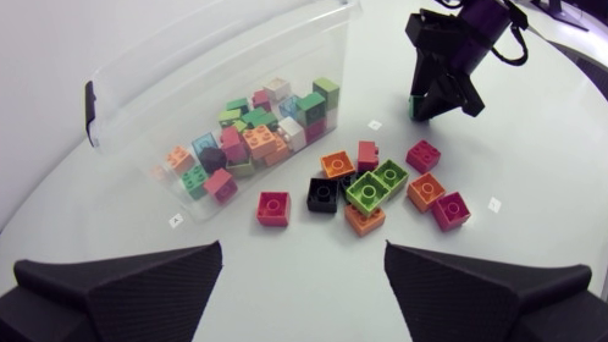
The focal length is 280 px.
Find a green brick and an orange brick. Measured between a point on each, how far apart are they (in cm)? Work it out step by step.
Green brick: at (366, 192), depth ≈ 27.2 cm
Orange brick: at (426, 191), depth ≈ 28.9 cm
Difference in the image plane ≈ 7.5 cm
Depth difference = 28.9 − 27.2 = 1.7 cm
Straight-line distance = √(difference in the image plane² + depth difference²) = √(7.5² + 1.7²) = 7.7 cm
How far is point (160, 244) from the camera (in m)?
0.306
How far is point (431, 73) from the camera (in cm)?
33.5
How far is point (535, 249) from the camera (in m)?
0.234
